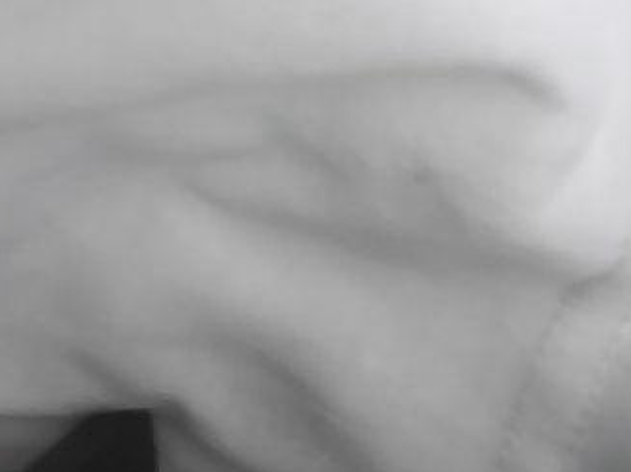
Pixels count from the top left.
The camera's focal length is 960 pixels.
[request] what depth is the T-shirt at (348,187) at
Report lengths in inches. Return JSON.
[reply] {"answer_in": 3.8}
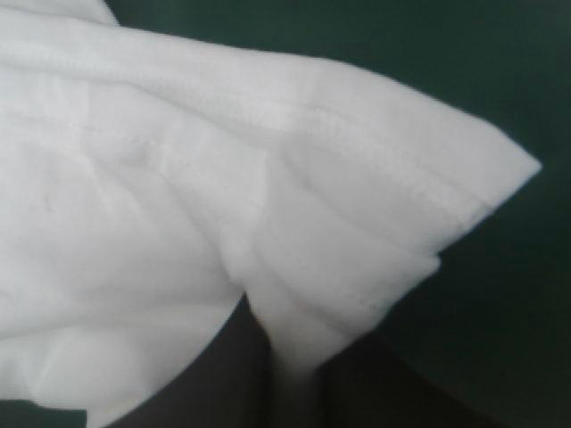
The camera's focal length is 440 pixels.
[request] what depth is the spot at (512,390) at
Report lengths in inches. Return JSON.
[reply] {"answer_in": 3.8}
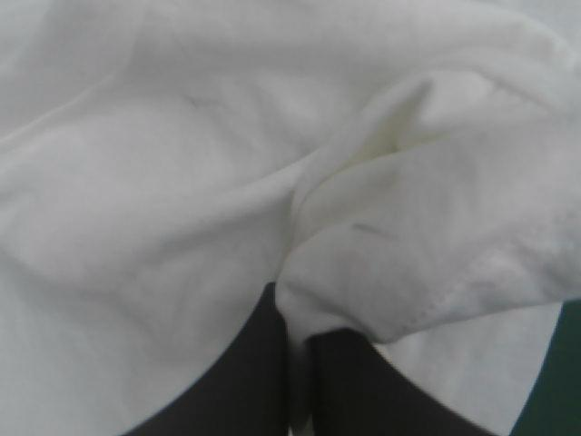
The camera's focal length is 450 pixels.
[request] what depth is the spot at (553,71) at
Report lengths in inches. Return JSON.
[reply] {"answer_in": 4.0}
